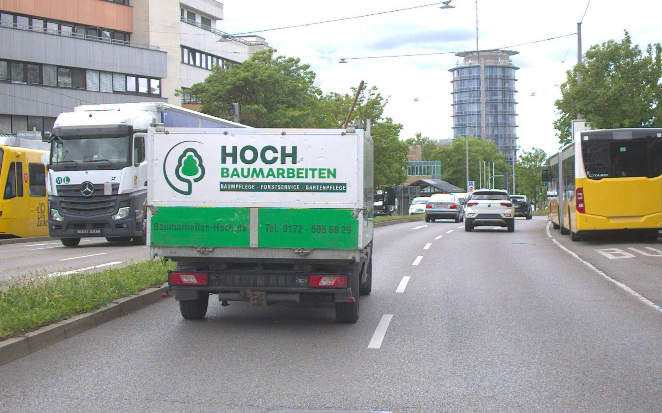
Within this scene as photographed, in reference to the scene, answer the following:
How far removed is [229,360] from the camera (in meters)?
10.4

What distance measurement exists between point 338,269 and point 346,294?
25 cm

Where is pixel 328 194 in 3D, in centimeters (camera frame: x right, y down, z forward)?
(-3, -11, 1124)

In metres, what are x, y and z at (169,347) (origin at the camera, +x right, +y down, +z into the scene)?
(-1.54, 1.34, 11.24)

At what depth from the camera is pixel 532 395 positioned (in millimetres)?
8968

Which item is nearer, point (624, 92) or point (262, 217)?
point (262, 217)

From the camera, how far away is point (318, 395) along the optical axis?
8.71 m

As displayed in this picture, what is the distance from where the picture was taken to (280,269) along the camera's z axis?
1168 cm

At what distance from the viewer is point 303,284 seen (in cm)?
1160

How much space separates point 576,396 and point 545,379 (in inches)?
29.0

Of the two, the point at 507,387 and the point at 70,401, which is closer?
the point at 70,401

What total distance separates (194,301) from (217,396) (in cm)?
359

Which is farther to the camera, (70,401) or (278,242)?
(278,242)

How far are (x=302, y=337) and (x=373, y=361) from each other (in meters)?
1.76

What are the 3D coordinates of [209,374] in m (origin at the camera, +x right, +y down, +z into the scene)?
(-0.99, 1.36, 9.65)

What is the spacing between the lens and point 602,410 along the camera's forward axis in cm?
831

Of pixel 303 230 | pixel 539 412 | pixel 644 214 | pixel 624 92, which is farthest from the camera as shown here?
pixel 624 92

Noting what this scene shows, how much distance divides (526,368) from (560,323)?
357 centimetres

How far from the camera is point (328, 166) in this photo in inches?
440

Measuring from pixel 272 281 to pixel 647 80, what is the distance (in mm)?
40342

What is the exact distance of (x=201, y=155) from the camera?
1126 centimetres

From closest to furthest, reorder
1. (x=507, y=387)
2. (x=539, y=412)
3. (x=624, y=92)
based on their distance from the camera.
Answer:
(x=539, y=412) → (x=507, y=387) → (x=624, y=92)

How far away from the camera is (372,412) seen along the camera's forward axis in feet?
26.9
